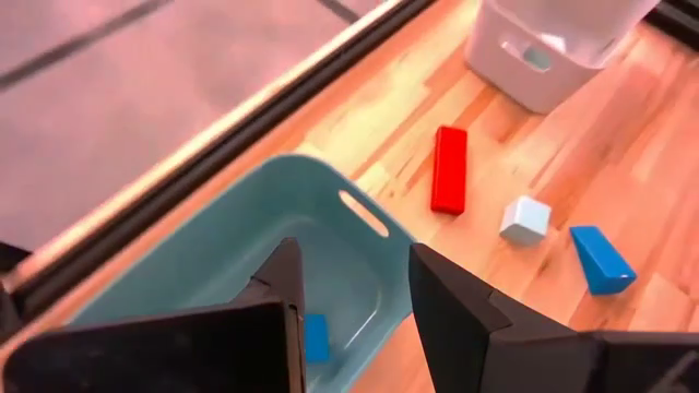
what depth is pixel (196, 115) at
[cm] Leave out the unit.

135

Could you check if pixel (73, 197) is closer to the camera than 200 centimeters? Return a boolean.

True

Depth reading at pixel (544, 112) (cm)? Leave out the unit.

40

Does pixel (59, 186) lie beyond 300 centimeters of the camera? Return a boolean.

False

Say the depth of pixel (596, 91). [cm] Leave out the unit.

43

